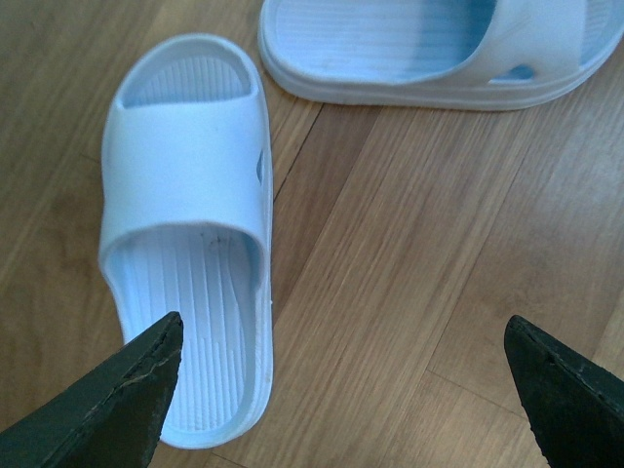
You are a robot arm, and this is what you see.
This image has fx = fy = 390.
viewer distance to point (497, 344): 26.1 cm.
point (167, 347) range from camera: 8.6 cm.
nearer item, point (175, 331) vs point (360, 119): Point (175, 331).
depth at point (448, 397): 25.6 cm.
measured depth of point (370, 83): 23.8 cm.
